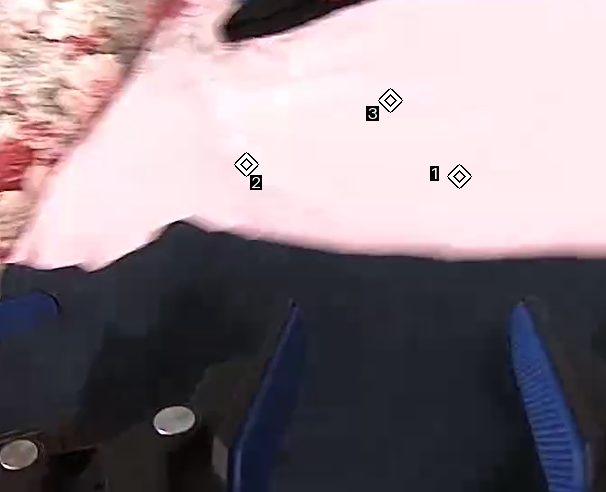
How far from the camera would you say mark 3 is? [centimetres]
Approx. 30.2 centimeters
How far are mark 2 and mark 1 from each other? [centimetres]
Approx. 16.1 centimeters
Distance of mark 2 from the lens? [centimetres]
Approx. 35.7 centimeters
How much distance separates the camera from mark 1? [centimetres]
Approx. 24.0 centimeters
